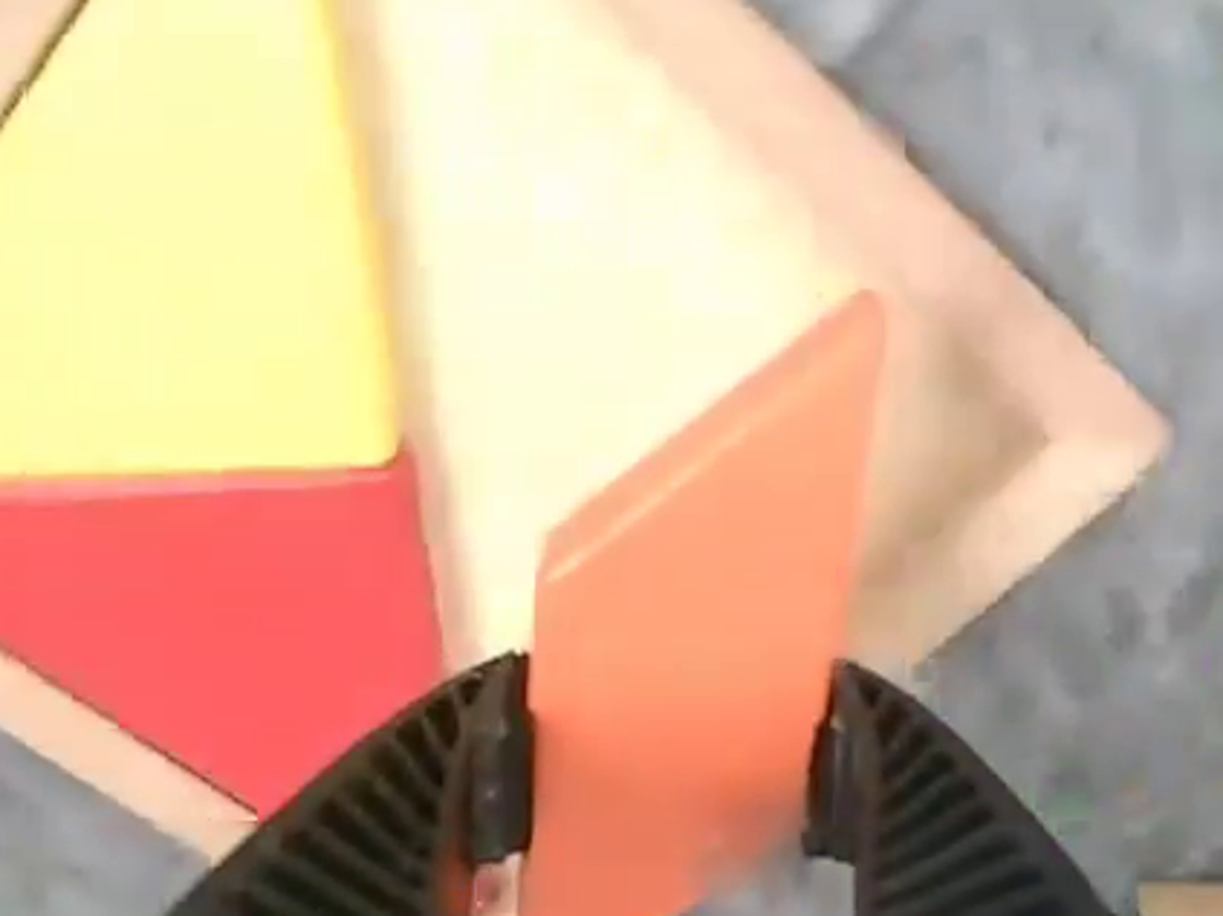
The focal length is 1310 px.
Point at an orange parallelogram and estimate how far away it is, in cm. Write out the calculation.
Pixel: (689, 628)
Edges: (535, 637), (831, 671)
Apparent size = sqrt((831 - 535)**2 + (671 - 637)**2) = 298 px
Actual size ~ 2.9 cm
Distance from the camera = focal length * actual size / apparent size = 1310 * 2.9 / 298 = 12.7 cm
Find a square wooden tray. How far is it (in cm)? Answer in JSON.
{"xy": [1022, 397], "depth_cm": 15.9}
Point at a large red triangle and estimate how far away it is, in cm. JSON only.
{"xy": [157, 616], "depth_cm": 16.2}
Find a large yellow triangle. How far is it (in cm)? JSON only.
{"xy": [128, 270], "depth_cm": 14.4}
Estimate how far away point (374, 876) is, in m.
0.10
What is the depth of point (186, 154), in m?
0.14
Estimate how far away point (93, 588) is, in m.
0.16
